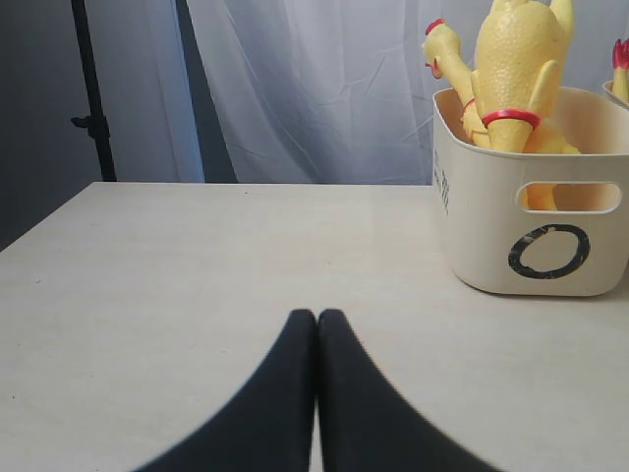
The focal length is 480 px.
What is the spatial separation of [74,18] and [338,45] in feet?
1.34

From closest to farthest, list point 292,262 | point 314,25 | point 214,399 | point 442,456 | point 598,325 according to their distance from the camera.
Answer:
1. point 442,456
2. point 214,399
3. point 598,325
4. point 292,262
5. point 314,25

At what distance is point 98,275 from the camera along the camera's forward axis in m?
0.52

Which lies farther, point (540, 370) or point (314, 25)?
point (314, 25)

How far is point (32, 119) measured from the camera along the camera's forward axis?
3.416 feet

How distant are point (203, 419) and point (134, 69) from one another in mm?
910

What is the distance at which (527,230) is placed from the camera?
413 mm

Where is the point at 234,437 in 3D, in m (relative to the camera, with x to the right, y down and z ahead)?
(-0.011, 0.030, 0.065)

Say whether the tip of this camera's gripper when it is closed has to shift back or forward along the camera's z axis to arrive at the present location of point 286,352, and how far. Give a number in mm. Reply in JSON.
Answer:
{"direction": "back", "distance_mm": 27}

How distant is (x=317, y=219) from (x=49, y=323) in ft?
1.01

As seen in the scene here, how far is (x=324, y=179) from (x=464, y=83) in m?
0.42

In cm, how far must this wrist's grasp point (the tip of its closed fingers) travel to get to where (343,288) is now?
36.0

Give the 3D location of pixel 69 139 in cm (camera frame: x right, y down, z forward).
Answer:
(-52.4, -16.1, 105.0)

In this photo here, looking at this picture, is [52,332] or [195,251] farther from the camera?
[195,251]

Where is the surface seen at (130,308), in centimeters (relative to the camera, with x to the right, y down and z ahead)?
(-17.4, 8.9, 46.2)

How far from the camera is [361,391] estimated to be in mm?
79

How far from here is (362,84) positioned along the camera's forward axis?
0.81 metres

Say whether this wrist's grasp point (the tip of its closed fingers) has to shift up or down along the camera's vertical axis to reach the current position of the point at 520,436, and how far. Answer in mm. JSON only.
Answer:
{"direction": "down", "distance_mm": 115}

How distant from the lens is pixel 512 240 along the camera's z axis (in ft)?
1.38

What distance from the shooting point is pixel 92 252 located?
1.834 feet

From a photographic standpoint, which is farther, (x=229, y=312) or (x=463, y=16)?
(x=463, y=16)

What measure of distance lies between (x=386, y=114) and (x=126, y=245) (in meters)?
0.47

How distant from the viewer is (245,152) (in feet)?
3.30

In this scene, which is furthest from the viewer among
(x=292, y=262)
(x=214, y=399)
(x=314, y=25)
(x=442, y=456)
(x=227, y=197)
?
(x=314, y=25)

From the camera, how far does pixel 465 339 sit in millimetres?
406

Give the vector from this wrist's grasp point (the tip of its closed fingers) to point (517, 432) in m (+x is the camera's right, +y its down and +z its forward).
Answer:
(0.135, 0.113, 0.206)

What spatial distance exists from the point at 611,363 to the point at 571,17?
1.085ft
